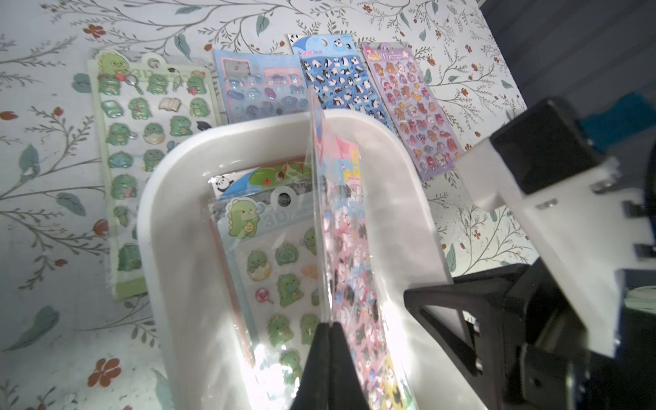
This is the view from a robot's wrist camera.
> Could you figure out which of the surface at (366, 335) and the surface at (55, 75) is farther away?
surface at (55, 75)
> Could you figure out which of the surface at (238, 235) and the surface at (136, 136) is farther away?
surface at (136, 136)
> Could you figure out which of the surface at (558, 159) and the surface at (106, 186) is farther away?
surface at (106, 186)
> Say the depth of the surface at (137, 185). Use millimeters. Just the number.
187
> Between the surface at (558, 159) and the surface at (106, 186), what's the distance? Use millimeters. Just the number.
275
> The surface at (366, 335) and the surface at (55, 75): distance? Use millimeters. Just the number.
307
